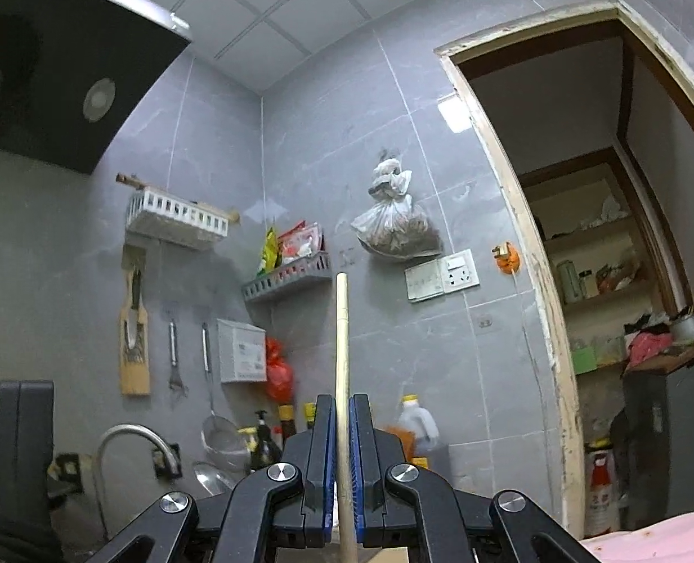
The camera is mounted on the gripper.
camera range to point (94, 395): 53 centimeters.
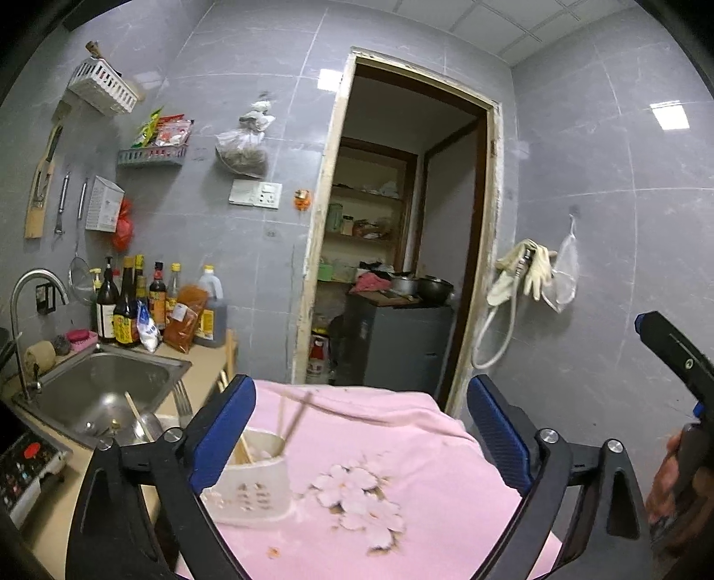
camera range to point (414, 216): 214 centimeters.
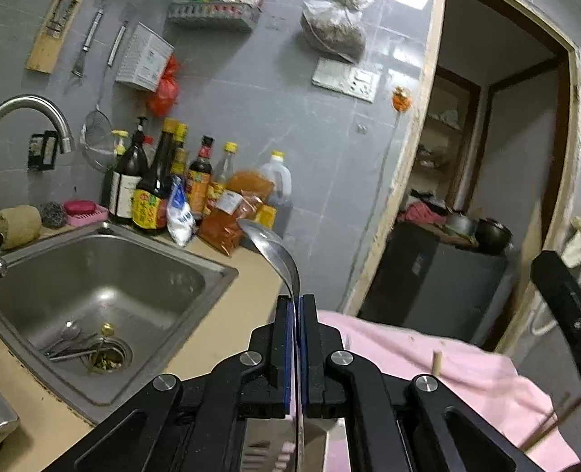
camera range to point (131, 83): 52 centimeters.
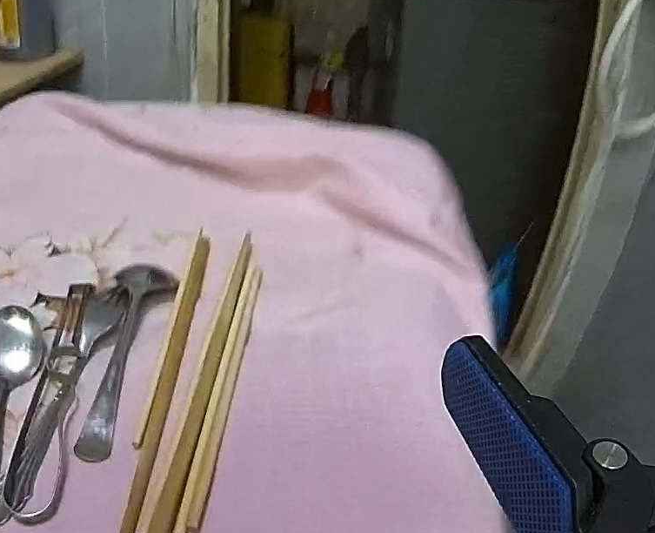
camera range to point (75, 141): 46 centimeters.
